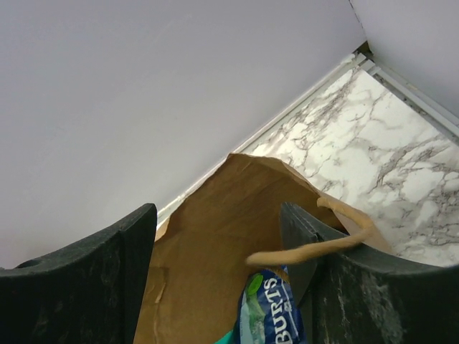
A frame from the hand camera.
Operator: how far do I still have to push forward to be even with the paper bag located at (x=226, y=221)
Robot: Approx. 7.5 cm.
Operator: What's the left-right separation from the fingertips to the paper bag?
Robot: Right by 0.4 cm.
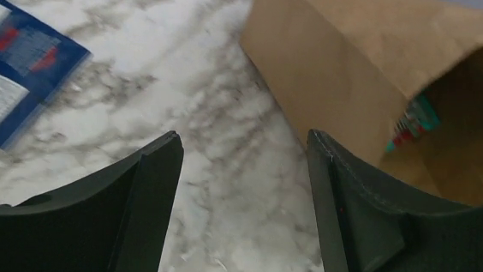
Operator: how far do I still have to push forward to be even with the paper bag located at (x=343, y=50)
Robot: Approx. 11.6 cm.
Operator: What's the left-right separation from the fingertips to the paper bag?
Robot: Right by 7.4 cm.
